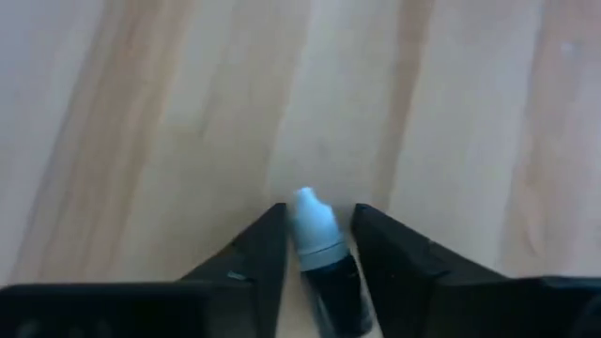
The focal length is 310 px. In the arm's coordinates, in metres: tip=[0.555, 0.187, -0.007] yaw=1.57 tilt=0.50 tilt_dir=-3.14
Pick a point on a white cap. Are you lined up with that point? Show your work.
White cap: at (322, 249)
Going straight down, the gripper lands at: (328, 220)
Error right in the image ≈ -0.004 m
Error up in the image ≈ -0.007 m
Image right, in the arm's axes = (cos(yaw), sin(yaw)) = (cos(1.57), sin(1.57)) = (0.001, 1.000)
Image up, in the arm's axes = (-sin(yaw), cos(yaw)) = (-1.000, 0.001)
Move = error right × image right + error up × image up = -0.004 × (0.001, 1.000) + (-0.007) × (-1.000, 0.001) = (0.007, -0.004) m
Target = tip + move = (0.555, 0.187) + (0.007, -0.004) = (0.562, 0.183) m
Distance to move = √(0.007² + (-0.004)²) = 0.008 m
Lined up (within 0.02 m)? 0.008 < 0.02, so yes
